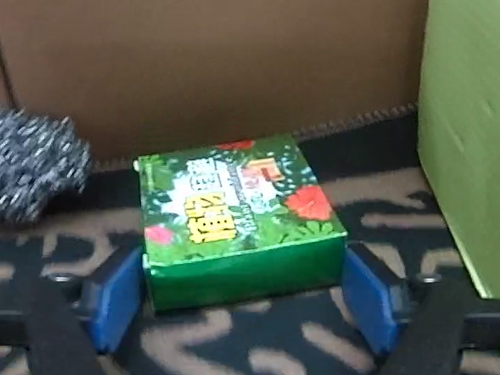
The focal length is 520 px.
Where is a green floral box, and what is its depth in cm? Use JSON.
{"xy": [238, 222], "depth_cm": 13.9}
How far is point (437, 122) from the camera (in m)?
0.18
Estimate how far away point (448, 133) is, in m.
0.18
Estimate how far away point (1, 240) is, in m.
0.18
